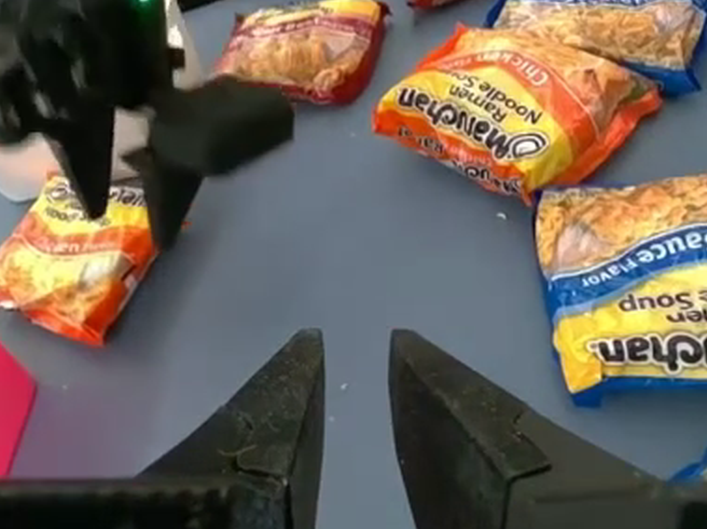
depth reading for the spot at pixel (564, 116): 32.6 cm.
camera distance difference the spot at pixel (332, 62) vs the spot at pixel (668, 30): 7.2 cm.
the spot at pixel (465, 51) depth from viewpoint: 36.7 cm.
the spot at pixel (359, 209) z distance from camera: 37.9 cm.
the spot at pixel (444, 149) z-depth: 34.8 cm.
distance from camera to the spot at pixel (387, 416): 29.5 cm.
